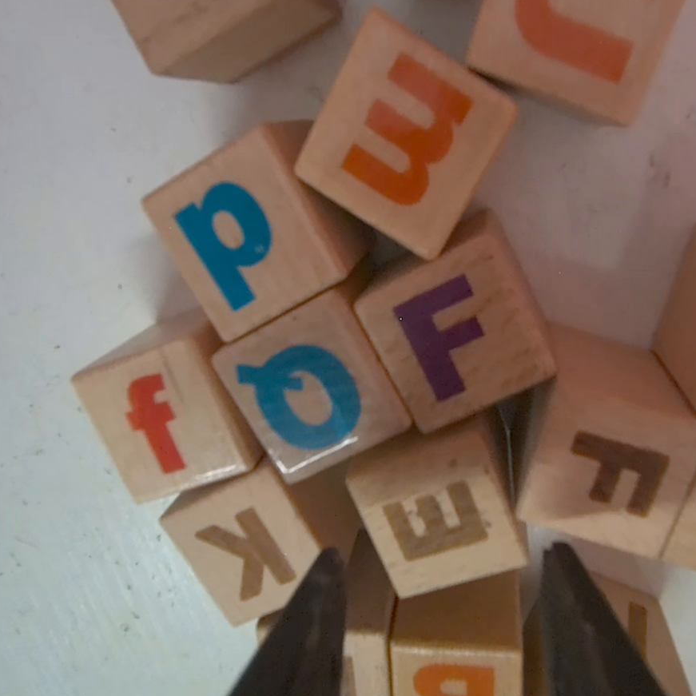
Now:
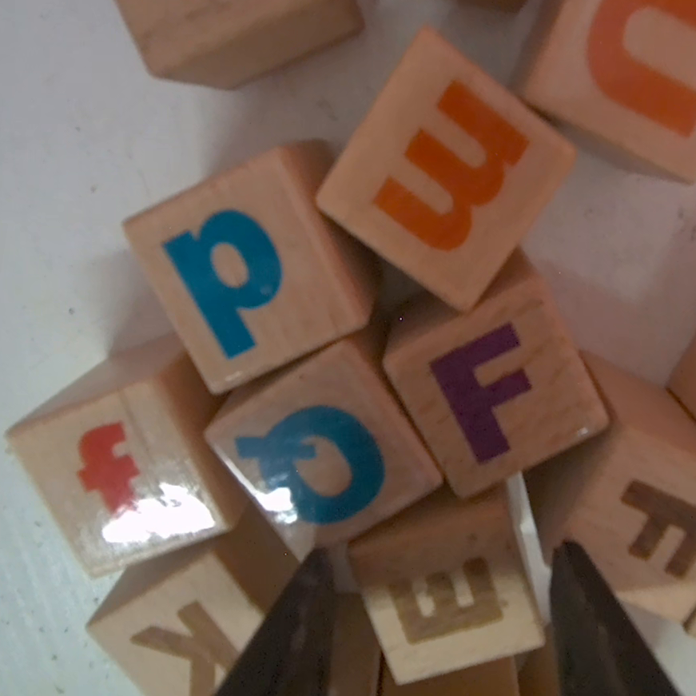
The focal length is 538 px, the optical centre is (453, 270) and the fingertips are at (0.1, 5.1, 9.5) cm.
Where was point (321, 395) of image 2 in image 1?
[308, 336]
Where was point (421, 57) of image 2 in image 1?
[371, 36]
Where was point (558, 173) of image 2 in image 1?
[501, 127]
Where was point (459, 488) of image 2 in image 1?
[421, 423]
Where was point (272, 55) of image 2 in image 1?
[260, 48]
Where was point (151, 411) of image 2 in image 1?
[185, 365]
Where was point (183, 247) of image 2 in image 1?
[190, 217]
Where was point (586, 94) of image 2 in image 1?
[521, 53]
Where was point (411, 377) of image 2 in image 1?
[378, 320]
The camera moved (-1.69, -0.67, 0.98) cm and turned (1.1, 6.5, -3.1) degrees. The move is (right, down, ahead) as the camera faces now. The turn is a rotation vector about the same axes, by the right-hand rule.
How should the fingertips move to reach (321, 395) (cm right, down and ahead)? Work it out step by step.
Same point in image 1: (308, 336)
Lens distortion: small
Without the rotation = (308, 336) rotated by (-1.1, -6.5, 3.1) degrees = (236, 339)
Shift in x = 236 − 321 = -85 px
Pixels from centre = 236 − 453 = -217 px
Depth = (focal length × move right − pixels from centre × move ahead) / shift = (538 × (-1.69) − (-217) × 0.98) / (-85) = (-909.22 − (-212.66)) / (-85) = -696.56 / (-85) = 8.2 cm
Right of the camera = (x − centre x) × depth / focal length = (321 − 453) × 8.2 / 538 = -2.0 cm
Down from the camera = (y − centre y) × depth / focal length = (395 − 270) × 8.2 / 538 = 1.9 cm
Offset = (right, down, depth) − fingertips = (-2.0, 1.9, 8.2) − (0.1, 5.1, 9.5) = (-2.1, -3.2, -1.3) cm
Between the fingers? no
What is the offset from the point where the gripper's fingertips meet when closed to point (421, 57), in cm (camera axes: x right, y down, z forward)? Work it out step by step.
Same point in image 1: (371, 36)
Lens distortion: small
Without the rotation = (371, 36) rotated by (-1.1, -6.5, 3.1) degrees = (321, 37)
Shift in x = 321 − 421 = -100 px
Pixels from centre = 321 − 453 = -132 px
Depth = (focal length × move right − pixels from centre × move ahead) / shift = (538 × (-1.69) − (-132) × 0.98) / (-100) = (-909.22 − (-129.36)) / (-100) = -779.86 / (-100) = 7.8 cm
Right of the camera ≈ -0.5 cm
Down from the camera ≈ -2.9 cm
Offset = (right, down, depth) − fingertips = (-0.5, -2.9, 7.8) − (0.1, 5.1, 9.5) = (-0.6, -8.0, -1.7) cm
Between the fingers? no
